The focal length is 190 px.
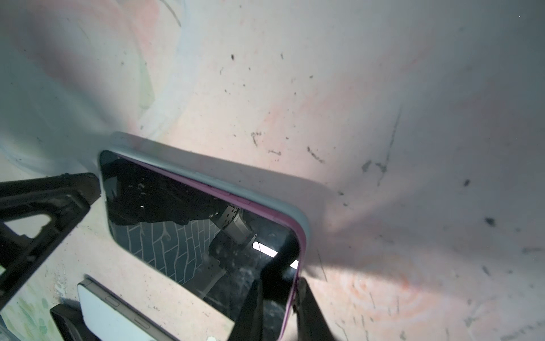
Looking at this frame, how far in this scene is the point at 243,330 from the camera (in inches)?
2.54

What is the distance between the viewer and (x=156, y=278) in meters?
0.162

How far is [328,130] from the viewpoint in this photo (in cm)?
8.4

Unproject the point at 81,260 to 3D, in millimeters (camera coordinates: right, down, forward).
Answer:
(-208, 81, 203)

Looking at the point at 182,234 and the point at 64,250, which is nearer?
the point at 182,234

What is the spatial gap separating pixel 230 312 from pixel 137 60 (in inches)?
6.25

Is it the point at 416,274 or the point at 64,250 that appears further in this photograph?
the point at 64,250

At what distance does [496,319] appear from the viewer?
8.1 cm

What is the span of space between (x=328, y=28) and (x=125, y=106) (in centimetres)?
12.8

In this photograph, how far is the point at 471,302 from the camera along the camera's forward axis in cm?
8.2

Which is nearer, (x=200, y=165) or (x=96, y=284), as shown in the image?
(x=200, y=165)

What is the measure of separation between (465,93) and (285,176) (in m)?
0.073

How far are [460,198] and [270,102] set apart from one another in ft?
0.282

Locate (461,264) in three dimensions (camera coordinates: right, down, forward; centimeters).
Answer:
(7.7, 3.3, 8.0)

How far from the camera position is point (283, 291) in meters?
0.105

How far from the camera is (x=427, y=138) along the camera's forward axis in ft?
0.240

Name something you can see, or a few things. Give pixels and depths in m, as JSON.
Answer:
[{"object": "gray case", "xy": [224, 185], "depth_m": 0.111}]

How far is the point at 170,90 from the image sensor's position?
0.355 feet
